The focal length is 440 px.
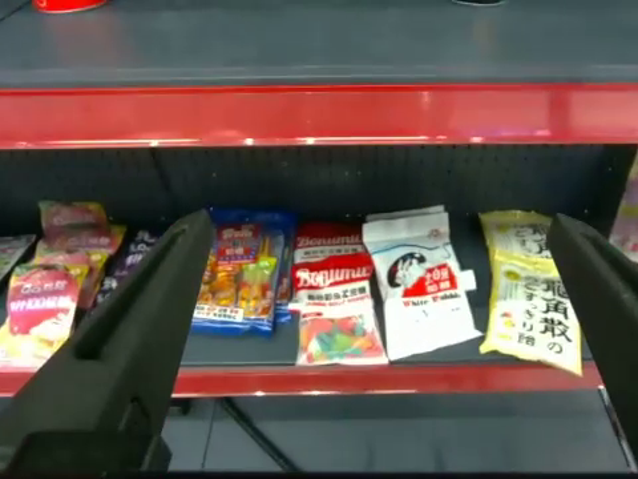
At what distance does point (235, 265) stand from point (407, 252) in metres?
0.266

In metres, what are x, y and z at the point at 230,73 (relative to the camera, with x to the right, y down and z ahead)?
(-0.061, -0.115, 0.310)

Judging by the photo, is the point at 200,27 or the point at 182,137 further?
the point at 200,27

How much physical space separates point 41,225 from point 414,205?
67.3cm

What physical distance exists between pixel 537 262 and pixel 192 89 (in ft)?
1.919

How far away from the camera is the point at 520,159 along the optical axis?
0.689 metres

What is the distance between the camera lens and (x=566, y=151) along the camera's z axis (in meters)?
0.672

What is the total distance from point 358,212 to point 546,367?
389mm

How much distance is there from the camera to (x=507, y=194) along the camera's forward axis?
739 mm

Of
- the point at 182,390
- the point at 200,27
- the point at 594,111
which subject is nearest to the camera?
the point at 594,111

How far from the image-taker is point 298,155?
0.704 meters

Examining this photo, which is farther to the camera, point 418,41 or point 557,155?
point 557,155

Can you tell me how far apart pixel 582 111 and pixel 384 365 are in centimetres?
41.2

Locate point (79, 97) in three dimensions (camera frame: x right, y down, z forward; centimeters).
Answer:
(-16.5, -9.8, 31.6)

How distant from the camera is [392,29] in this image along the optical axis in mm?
360

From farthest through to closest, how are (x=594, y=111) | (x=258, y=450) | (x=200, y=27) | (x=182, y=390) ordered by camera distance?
(x=258, y=450), (x=182, y=390), (x=200, y=27), (x=594, y=111)

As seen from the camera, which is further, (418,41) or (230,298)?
(230,298)

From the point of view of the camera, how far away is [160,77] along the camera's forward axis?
0.312m

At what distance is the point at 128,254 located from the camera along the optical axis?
750mm

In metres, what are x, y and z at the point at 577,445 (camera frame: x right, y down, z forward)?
(0.535, 0.425, 0.854)

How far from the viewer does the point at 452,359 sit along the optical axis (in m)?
0.590

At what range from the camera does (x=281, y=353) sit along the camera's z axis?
0.611 m

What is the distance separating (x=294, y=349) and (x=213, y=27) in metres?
0.412
